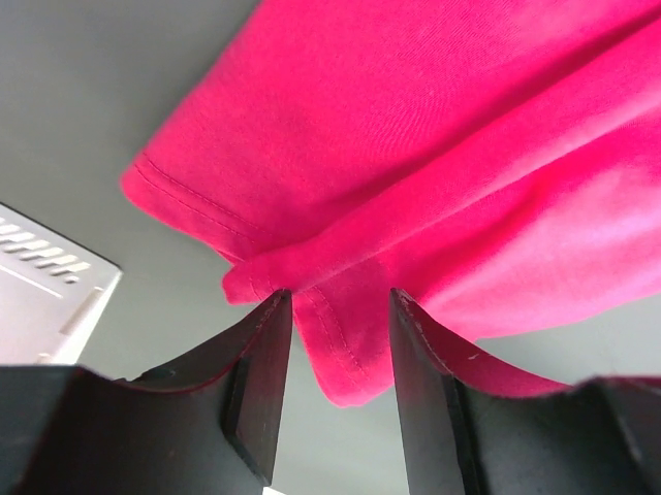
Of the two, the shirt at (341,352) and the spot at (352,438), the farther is the spot at (352,438).
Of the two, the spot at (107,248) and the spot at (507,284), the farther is the spot at (107,248).
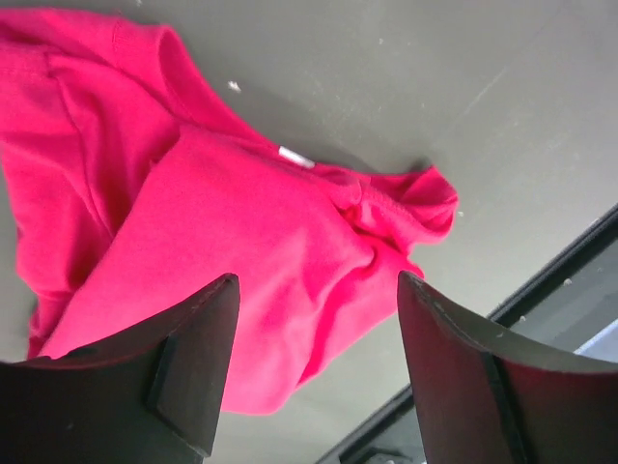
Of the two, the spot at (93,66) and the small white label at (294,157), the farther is the small white label at (294,157).
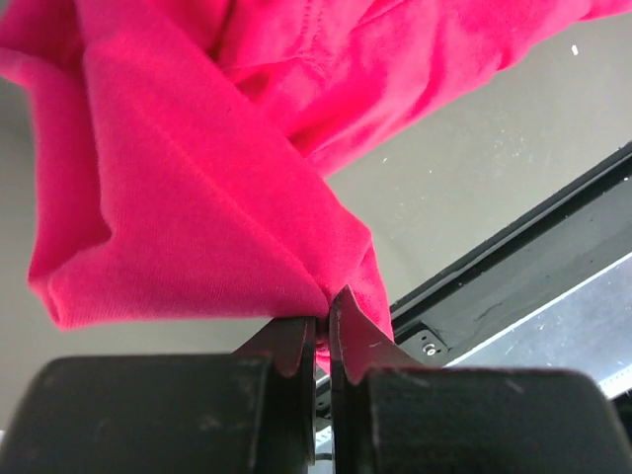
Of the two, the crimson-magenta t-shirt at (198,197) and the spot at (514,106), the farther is the spot at (514,106).
